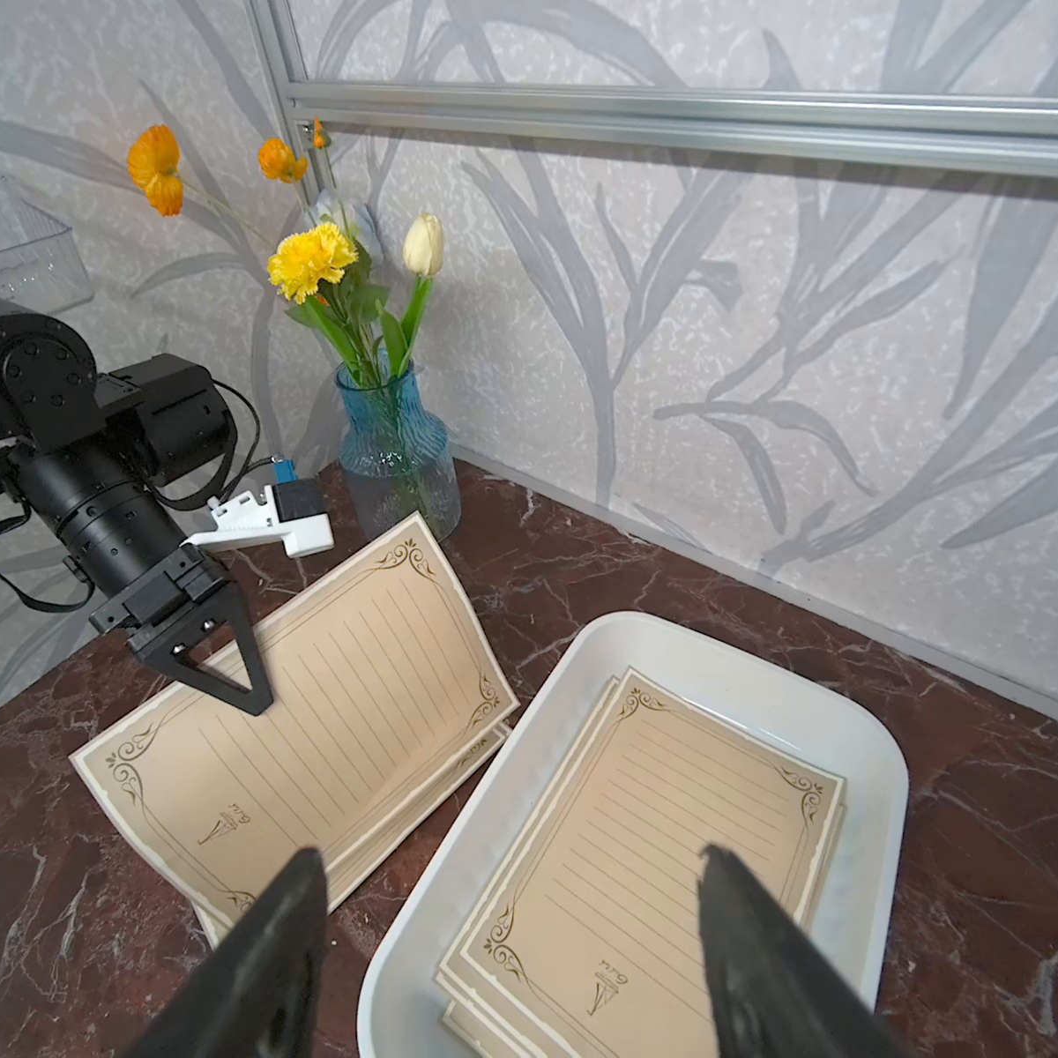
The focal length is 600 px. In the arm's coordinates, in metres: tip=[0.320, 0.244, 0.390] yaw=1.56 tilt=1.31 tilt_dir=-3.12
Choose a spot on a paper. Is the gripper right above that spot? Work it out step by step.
Paper: pixel (225, 787)
Where the gripper would land: below the image
Error right in the image ≈ -0.222 m
Error up in the image ≈ 0.153 m
Image right, in the arm's axes = (cos(yaw), sin(yaw)) = (cos(1.56), sin(1.56)) = (0.011, 1.000)
Image up, in the arm's axes = (-sin(yaw), cos(yaw)) = (-1.000, 0.011)
Move = error right × image right + error up × image up = -0.222 × (0.011, 1.000) + 0.153 × (-1.000, 0.011) = (-0.155, -0.220) m
New position = tip + move = (0.320, 0.244) + (-0.155, -0.220) = (0.165, 0.024) m
Length of the move = √((-0.155)² + (-0.220)²) = 0.269 m
Lined up (within 0.02 m)? 0.269 ≥ 0.02, so no
